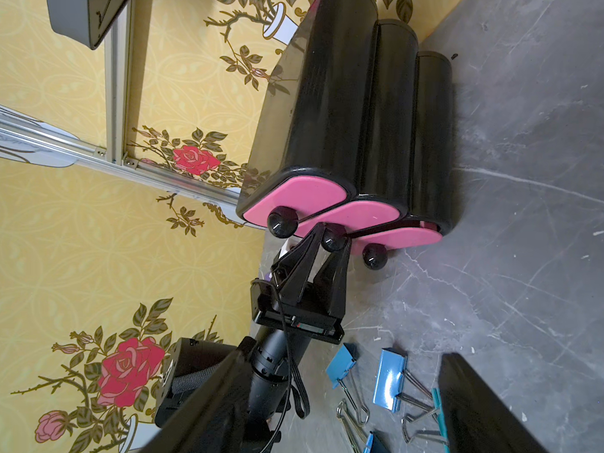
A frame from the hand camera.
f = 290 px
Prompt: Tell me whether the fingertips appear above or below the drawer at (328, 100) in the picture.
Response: Below

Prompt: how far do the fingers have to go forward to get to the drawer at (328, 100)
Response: 184 millimeters

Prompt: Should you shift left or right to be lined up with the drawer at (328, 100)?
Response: Left

